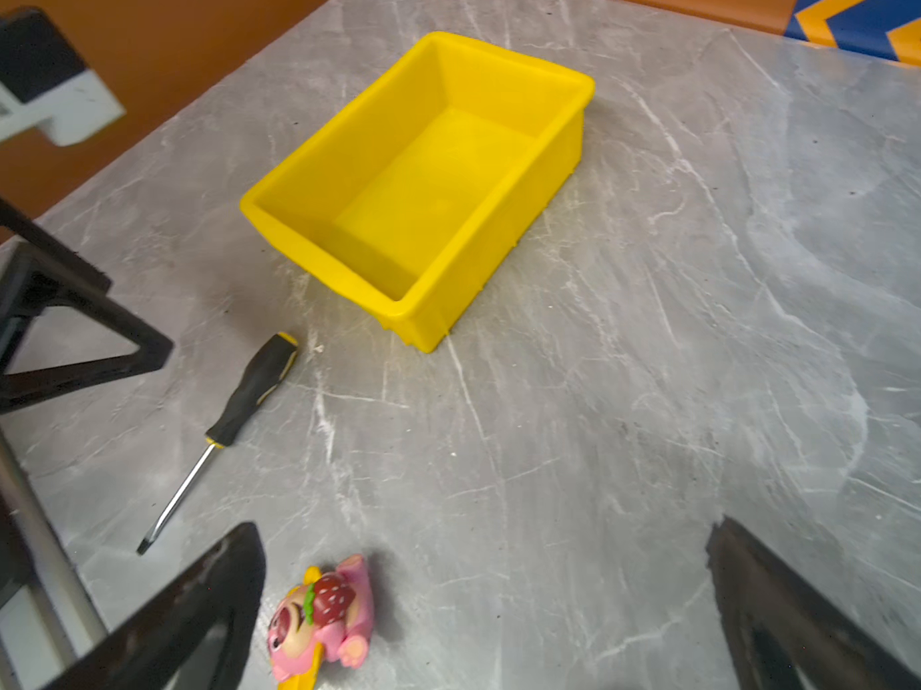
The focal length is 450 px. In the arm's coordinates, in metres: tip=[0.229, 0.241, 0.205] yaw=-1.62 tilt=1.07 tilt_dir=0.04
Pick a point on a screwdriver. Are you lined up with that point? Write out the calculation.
Screwdriver: at (271, 362)
Going straight down, the gripper lands at: (537, 583)
Offset right in the picture ≈ -0.185 m
Offset up in the picture ≈ 0.130 m
Picture right, in the arm's axes = (cos(yaw), sin(yaw)) = (cos(-1.62), sin(-1.62)) = (-0.049, -0.999)
Picture up, in the arm's axes = (-sin(yaw), cos(yaw)) = (0.999, -0.049)
Move = offset right * picture right + offset up * picture up = -0.185 * (-0.049, -0.999) + 0.130 * (0.999, -0.049) = (0.139, 0.178) m
Target = tip + move = (0.229, 0.241) + (0.139, 0.178) = (0.368, 0.419) m
Length of the move = sqrt(0.139^2 + 0.178^2) = 0.226 m
Lined up (within 0.02 m)? 0.226 >= 0.02, so no
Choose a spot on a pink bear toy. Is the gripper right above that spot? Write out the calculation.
Pink bear toy: at (320, 624)
Going straight down, the gripper lands at: (537, 583)
Offset right in the picture ≈ -0.105 m
Offset up in the picture ≈ -0.016 m
Picture right, in the arm's axes = (cos(yaw), sin(yaw)) = (cos(-1.62), sin(-1.62)) = (-0.049, -0.999)
Picture up, in the arm's axes = (-sin(yaw), cos(yaw)) = (0.999, -0.049)
Move = offset right * picture right + offset up * picture up = -0.105 * (-0.049, -0.999) + (-0.016) * (0.999, -0.049) = (-0.011, 0.106) m
Target = tip + move = (0.229, 0.241) + (-0.011, 0.106) = (0.218, 0.347) m
Length of the move = sqrt((-0.011)^2 + 0.106^2) = 0.107 m
Lined up (within 0.02 m)? 0.107 >= 0.02, so no
